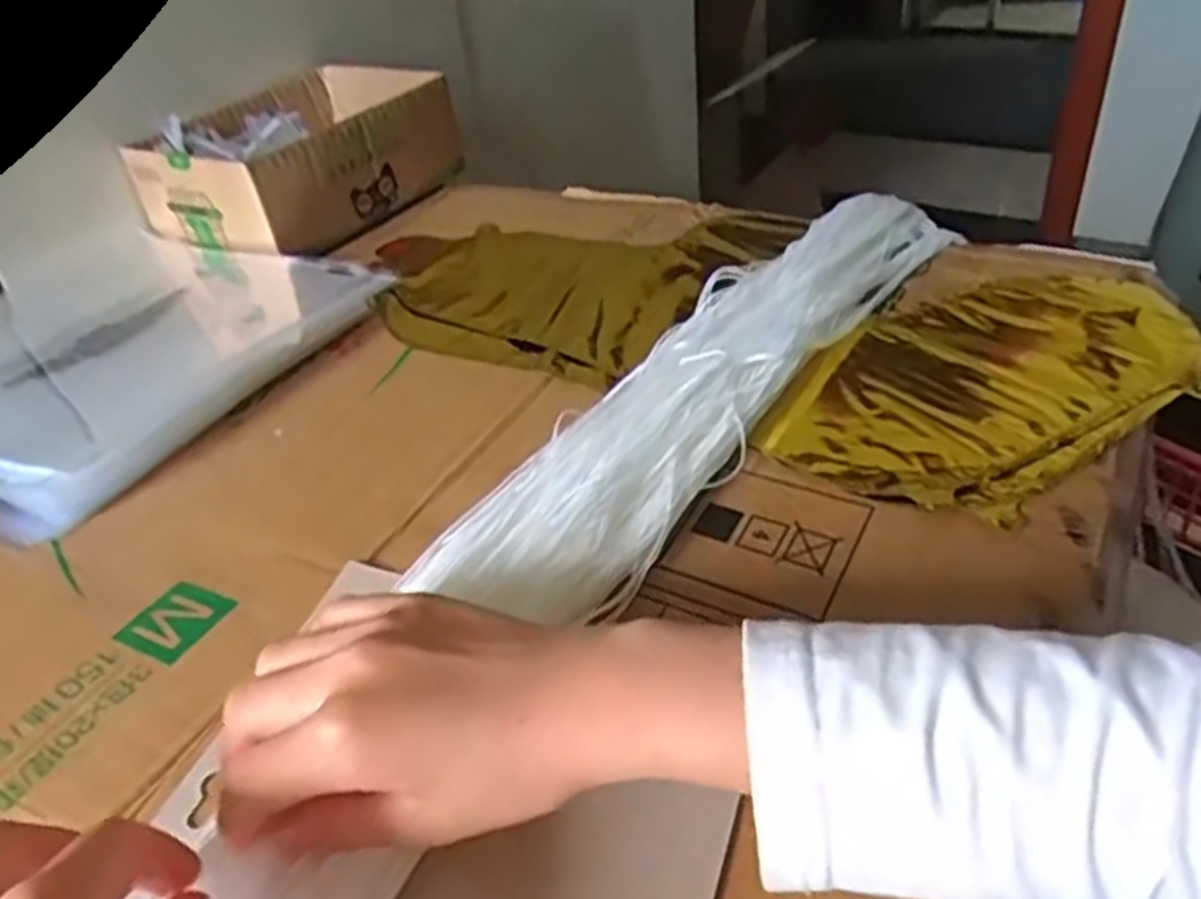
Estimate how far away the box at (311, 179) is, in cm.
65.8
